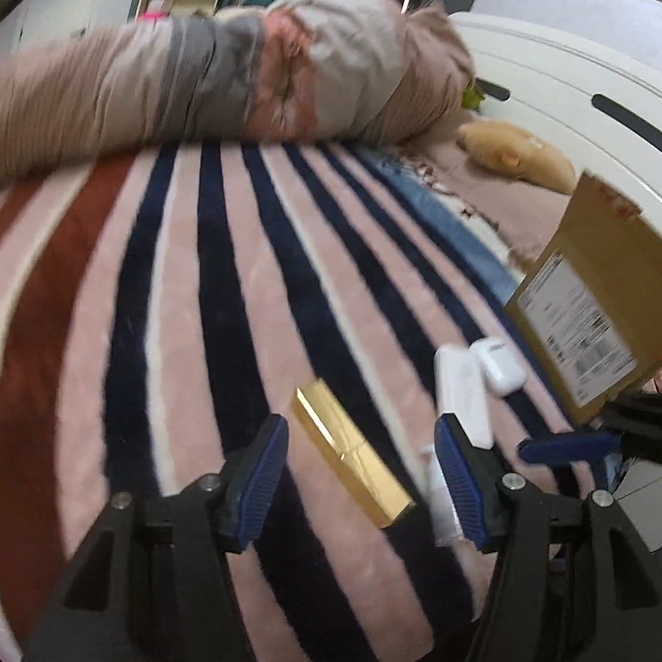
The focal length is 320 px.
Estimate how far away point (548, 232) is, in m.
0.396
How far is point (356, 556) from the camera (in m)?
0.134
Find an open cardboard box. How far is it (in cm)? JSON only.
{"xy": [602, 297], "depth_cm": 20.8}
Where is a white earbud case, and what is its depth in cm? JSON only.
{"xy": [498, 367], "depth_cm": 23.8}
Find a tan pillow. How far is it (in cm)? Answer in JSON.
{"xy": [515, 150], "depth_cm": 44.5}
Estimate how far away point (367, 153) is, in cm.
56.7
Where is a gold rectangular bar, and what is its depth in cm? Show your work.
Position in the image: (349, 451)
Endpoints: (330, 467), (366, 440)
Span in pixels = √((366 − 330)² + (467 − 440)²) = 45 px
Real span ≈ 2.4 cm
Depth = focal length × real span / span in pixels = 320 × 2.4 / 45 = 17.1 cm
